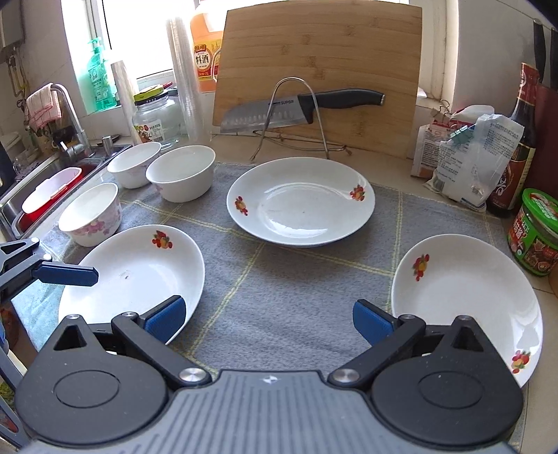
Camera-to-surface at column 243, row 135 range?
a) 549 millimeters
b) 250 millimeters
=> a
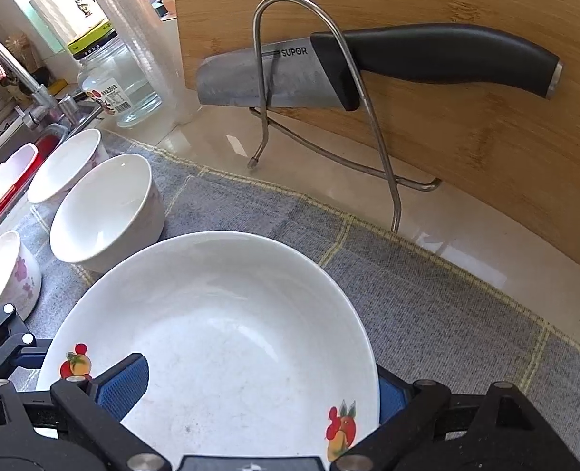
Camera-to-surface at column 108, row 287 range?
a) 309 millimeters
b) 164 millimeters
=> b
